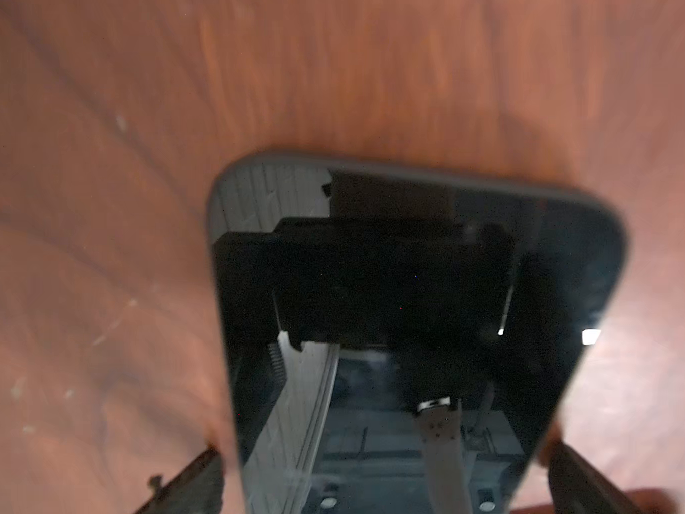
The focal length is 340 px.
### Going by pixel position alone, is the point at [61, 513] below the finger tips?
Yep.

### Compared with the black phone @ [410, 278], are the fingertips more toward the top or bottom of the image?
Bottom.

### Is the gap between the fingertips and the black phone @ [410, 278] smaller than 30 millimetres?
Nope.

